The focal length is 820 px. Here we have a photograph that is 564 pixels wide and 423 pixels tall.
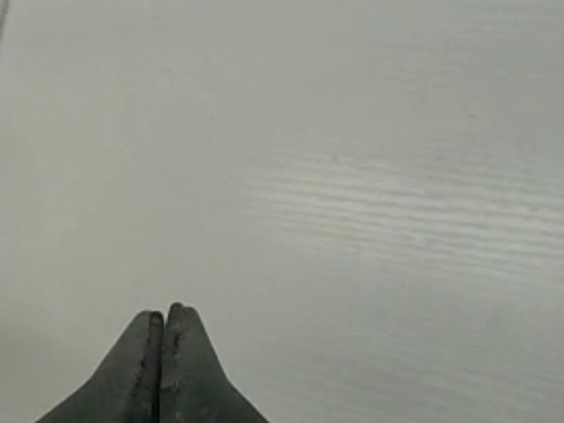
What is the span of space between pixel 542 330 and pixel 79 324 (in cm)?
20.3

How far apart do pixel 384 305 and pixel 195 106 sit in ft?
0.395

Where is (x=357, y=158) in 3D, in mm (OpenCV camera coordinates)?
(27, -19, 301)

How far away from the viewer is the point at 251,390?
312mm

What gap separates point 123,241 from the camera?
35.9 centimetres

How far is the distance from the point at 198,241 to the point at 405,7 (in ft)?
0.399

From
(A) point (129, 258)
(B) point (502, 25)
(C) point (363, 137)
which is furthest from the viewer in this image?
(A) point (129, 258)

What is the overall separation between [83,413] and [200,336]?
3.4cm

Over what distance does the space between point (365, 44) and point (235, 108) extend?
0.061m

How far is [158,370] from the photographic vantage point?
10.8cm

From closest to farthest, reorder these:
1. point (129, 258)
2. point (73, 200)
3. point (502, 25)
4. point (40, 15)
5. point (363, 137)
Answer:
point (502, 25), point (363, 137), point (129, 258), point (73, 200), point (40, 15)

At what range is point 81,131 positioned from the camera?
1.255 ft

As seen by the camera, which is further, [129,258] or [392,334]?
[129,258]

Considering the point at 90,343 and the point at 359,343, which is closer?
the point at 359,343

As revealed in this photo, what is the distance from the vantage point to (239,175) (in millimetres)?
329

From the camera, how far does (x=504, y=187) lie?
0.270m

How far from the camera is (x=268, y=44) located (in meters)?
0.330

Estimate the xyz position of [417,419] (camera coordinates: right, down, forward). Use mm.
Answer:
(44, 69, 275)

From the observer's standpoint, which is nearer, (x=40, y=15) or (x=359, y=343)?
(x=359, y=343)

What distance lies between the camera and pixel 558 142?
263 millimetres

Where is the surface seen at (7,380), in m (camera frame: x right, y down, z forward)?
(-0.134, 0.083, 0.389)

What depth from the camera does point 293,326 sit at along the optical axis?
30.6cm

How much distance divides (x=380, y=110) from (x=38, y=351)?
199 millimetres
